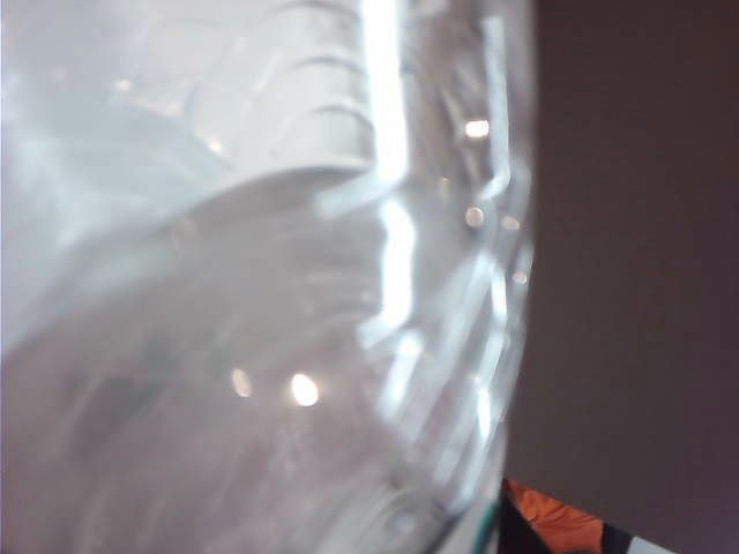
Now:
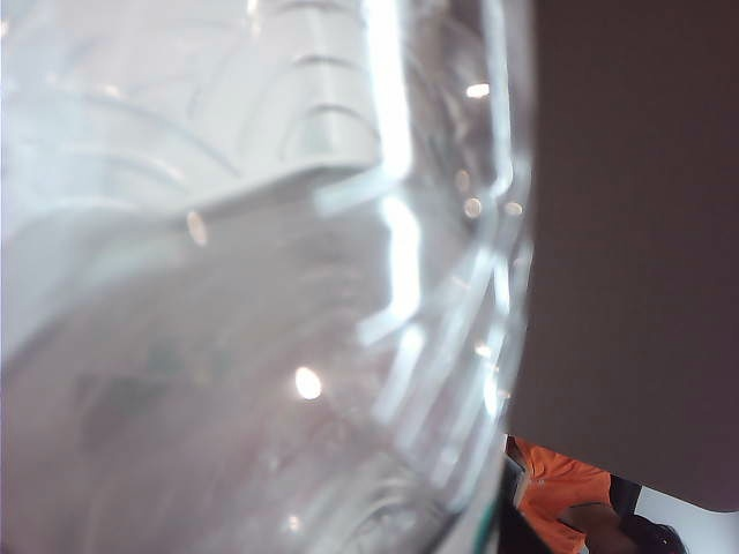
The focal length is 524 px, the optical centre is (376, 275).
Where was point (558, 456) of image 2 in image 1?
[551, 501]
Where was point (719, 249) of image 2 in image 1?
[712, 310]
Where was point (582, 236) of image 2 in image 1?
[583, 289]
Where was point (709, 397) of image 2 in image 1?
[699, 451]
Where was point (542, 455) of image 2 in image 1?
[535, 499]
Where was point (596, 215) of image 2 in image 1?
[596, 270]
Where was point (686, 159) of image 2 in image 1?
[682, 225]
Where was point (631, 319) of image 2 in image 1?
[626, 370]
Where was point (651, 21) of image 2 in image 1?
[653, 97]
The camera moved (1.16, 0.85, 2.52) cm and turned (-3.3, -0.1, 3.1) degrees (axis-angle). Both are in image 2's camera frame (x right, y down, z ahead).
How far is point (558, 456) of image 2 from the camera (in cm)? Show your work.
In image 1: (551, 501)
Lens distortion: small
Without the rotation = (551, 501) rotated by (3.3, 0.1, -3.1) degrees = (559, 457)
Shift in x = 559 − 558 = 1 px, too small to triangulate
Depth by eye ≈ 156.4 cm
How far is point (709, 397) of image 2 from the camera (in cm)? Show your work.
In image 1: (699, 451)
Lens distortion: small
Without the rotation = (699, 451) rotated by (3.3, 0.1, -3.1) degrees = (703, 401)
Shift in x = 703 − 709 = -6 px, too small to triangulate
Depth by eye ≈ 45.5 cm
